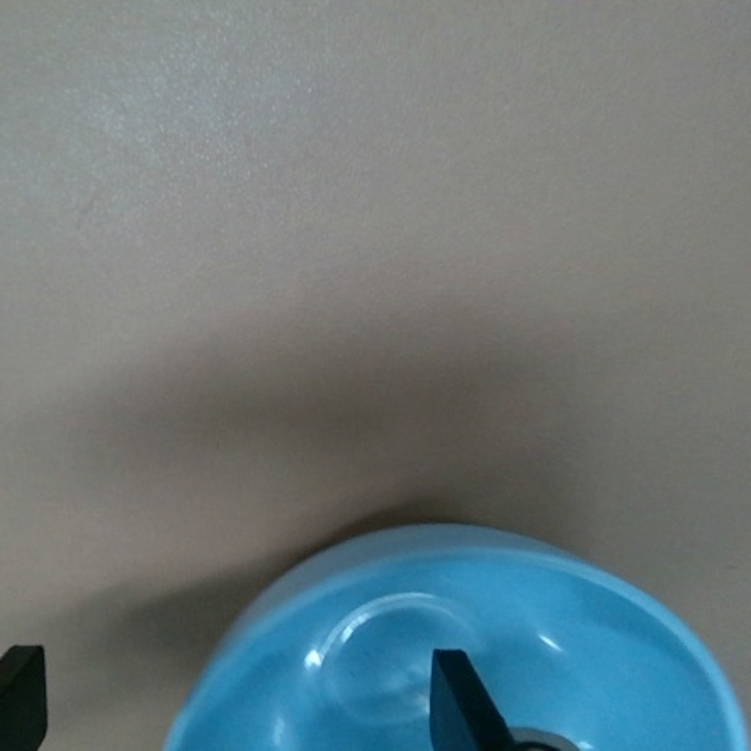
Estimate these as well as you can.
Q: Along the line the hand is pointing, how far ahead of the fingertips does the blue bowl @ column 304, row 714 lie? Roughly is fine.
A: 1 inch
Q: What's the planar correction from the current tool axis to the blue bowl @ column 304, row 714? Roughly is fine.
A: right 1 inch, then down 1 inch
